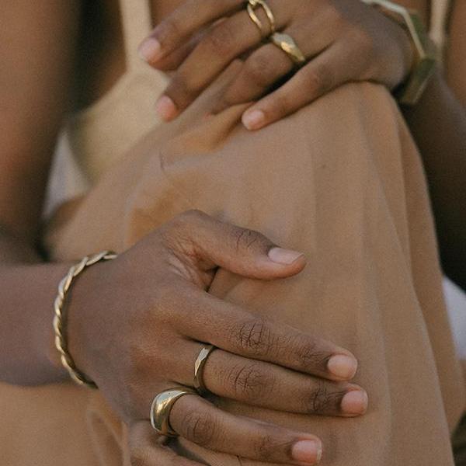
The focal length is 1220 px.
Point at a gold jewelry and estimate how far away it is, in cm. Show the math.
Pixel: (61, 316)
Edge pixels: (71, 377), (86, 255)
Apparent size = sqrt((86 - 71)^2 + (377 - 255)^2) = 123 px
Actual size ≈ 5.7 cm
Depth = focal length * actual size / apparent size = 1220 * 5.7 / 123 = 56.5 cm
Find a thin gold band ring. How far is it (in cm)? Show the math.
Pixel: (200, 368)
Edge pixels: (199, 394), (206, 345)
Apparent size = sqrt((206 - 199)^2 + (394 - 345)^2) = 49 px
Actual size ≈ 2.1 cm
Depth = focal length * actual size / apparent size = 1220 * 2.1 / 49 = 52.3 cm
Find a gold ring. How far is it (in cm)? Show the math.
Pixel: (165, 408)
Edge pixels: (156, 430), (178, 387)
Apparent size = sqrt((178 - 156)^2 + (430 - 387)^2) = 48 px
Actual size ≈ 2.0 cm
Depth = focal length * actual size / apparent size = 1220 * 2.0 / 48 = 50.8 cm
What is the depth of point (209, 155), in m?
0.56
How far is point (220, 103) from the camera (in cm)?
58.8
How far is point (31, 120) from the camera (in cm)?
69.0
